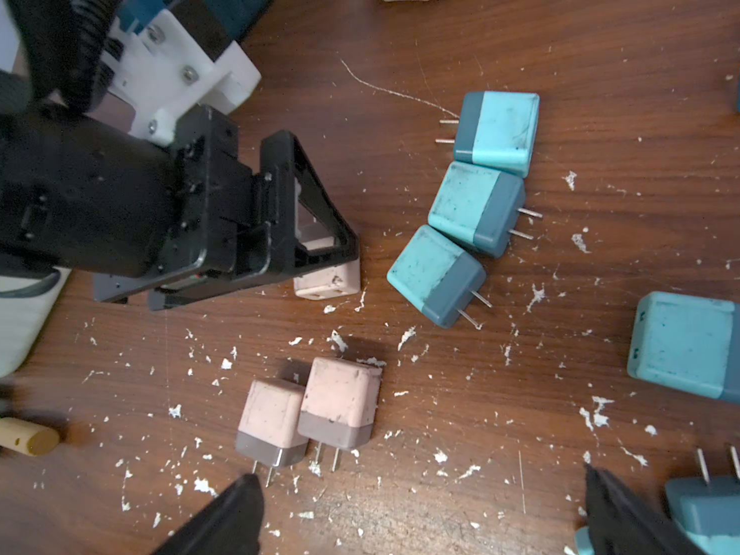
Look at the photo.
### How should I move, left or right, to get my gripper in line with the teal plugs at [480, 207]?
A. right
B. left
A

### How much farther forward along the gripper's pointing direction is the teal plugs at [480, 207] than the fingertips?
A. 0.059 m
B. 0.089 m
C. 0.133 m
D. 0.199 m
C

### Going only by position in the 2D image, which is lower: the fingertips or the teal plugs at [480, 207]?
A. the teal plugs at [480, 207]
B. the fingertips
B

